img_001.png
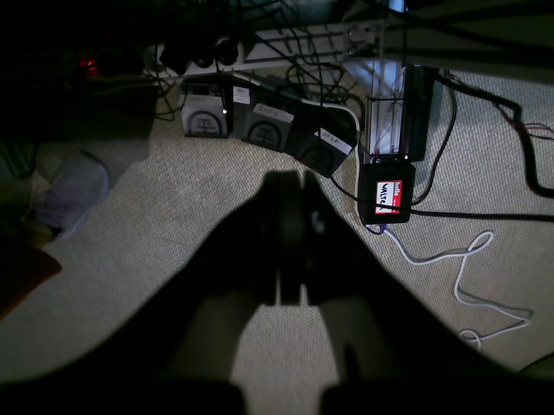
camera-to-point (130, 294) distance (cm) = 94.8
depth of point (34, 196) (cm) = 77.3
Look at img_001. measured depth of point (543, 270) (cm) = 85.2
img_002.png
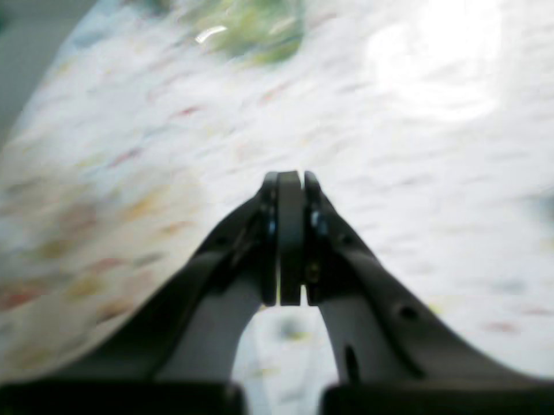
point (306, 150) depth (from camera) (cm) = 23.2
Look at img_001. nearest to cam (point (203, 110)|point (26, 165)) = point (203, 110)
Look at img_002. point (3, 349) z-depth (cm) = 18.0
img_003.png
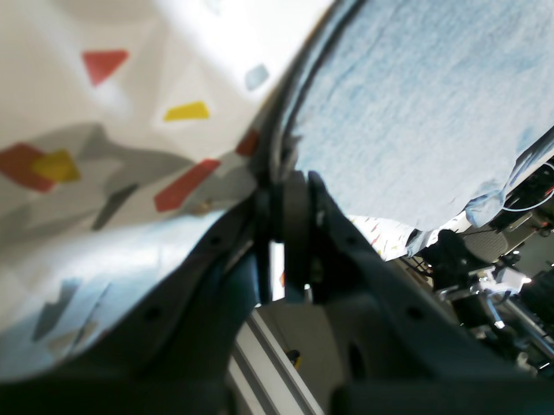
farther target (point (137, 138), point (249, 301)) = point (249, 301)
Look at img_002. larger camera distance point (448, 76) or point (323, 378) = point (448, 76)
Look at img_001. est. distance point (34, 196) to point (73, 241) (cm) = 15.9
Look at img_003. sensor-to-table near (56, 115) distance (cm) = 6.0
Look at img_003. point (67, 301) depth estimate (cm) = 9.1
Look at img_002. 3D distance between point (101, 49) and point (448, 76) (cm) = 29.5
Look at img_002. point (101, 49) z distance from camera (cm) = 27.6
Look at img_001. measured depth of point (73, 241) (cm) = 87.2
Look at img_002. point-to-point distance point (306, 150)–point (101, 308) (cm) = 16.8
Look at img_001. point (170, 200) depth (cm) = 78.7
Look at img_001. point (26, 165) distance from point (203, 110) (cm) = 45.7
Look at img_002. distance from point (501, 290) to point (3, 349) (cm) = 29.3
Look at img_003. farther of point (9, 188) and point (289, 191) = point (289, 191)
